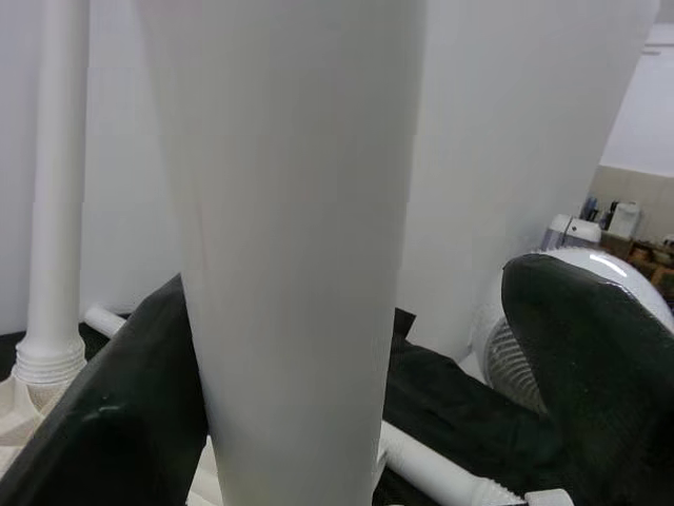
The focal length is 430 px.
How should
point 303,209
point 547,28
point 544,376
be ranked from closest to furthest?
point 303,209, point 544,376, point 547,28

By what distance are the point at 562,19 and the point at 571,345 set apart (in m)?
0.959

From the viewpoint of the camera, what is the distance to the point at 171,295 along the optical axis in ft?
0.227

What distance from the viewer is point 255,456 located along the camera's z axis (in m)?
0.068

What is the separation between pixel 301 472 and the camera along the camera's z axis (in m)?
0.070

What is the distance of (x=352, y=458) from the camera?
7.2cm

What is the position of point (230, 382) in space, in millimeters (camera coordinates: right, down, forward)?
(-17, 20, 63)

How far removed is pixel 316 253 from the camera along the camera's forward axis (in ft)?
0.190

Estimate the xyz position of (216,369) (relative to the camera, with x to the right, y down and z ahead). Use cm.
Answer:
(-1.9, 1.8, 6.4)

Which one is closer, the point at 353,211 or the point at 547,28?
the point at 353,211

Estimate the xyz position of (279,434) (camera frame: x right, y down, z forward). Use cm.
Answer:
(-1.0, 2.9, 6.6)

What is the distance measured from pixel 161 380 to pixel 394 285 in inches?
1.43

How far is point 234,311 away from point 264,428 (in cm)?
2.0

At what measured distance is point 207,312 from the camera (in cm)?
6.1

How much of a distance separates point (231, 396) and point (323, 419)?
0.049 feet

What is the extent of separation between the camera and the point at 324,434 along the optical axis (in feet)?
0.224

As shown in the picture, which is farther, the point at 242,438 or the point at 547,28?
the point at 547,28

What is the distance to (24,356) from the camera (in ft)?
1.048

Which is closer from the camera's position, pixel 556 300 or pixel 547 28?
pixel 556 300

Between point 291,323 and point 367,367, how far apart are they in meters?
0.015

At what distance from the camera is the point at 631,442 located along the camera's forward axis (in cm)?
5.8

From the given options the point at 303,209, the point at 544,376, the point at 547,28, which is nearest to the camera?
the point at 303,209
